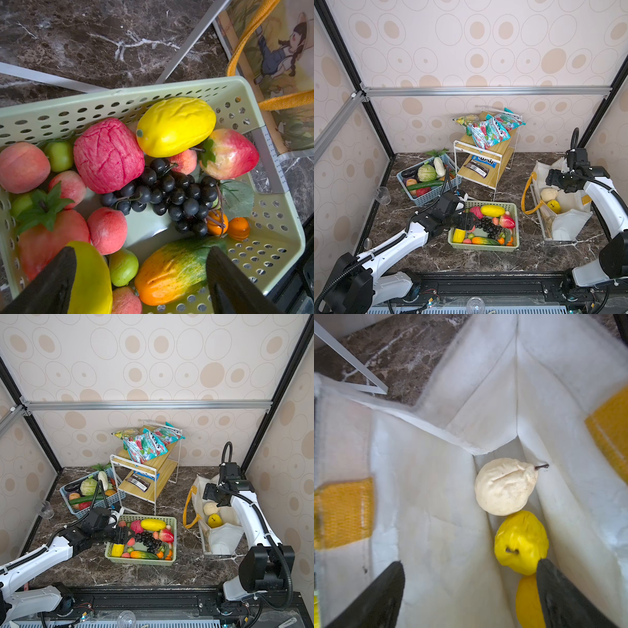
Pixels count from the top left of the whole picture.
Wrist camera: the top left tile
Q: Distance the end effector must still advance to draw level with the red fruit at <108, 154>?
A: 76 millimetres
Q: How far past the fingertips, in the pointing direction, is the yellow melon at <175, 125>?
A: 83 millimetres
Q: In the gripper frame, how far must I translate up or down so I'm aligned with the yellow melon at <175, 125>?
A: up: 43 millimetres
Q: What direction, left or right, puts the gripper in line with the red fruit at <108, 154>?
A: left
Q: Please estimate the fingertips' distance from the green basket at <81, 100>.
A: 108 millimetres
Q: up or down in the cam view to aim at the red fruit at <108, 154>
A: up
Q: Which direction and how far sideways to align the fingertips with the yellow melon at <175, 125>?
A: right: 32 millimetres
